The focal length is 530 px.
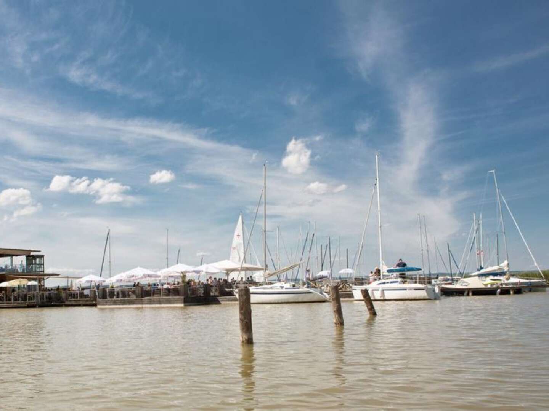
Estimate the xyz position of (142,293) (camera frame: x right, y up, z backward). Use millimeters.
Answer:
(-12219, -8128, -49438)

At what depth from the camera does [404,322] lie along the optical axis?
2648 cm

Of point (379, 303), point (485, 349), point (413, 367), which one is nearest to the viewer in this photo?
point (413, 367)

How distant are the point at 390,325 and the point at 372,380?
1307cm

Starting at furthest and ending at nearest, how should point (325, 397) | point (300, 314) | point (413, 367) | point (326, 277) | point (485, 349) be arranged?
point (326, 277), point (300, 314), point (485, 349), point (413, 367), point (325, 397)

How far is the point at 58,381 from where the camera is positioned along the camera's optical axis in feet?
44.5

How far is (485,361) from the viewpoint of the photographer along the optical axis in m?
14.3

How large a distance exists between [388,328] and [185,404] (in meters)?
14.6

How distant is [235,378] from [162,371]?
243 cm

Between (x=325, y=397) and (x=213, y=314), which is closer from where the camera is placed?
(x=325, y=397)

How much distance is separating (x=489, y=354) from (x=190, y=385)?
8.64 metres

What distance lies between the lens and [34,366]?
52.6 feet

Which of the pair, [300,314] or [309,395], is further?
[300,314]

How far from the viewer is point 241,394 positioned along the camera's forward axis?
38.0 ft

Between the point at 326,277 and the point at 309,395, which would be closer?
the point at 309,395

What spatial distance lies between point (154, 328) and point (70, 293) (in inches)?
1202

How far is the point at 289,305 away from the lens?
45.1 m

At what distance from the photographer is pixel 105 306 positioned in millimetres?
48656

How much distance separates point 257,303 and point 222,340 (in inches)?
1027

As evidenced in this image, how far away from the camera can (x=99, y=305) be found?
4897cm

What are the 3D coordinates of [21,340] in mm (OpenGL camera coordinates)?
(-11270, -6004, -23812)

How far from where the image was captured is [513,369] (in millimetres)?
13172

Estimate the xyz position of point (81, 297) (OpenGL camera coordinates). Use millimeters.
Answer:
(-19493, -9313, -54062)
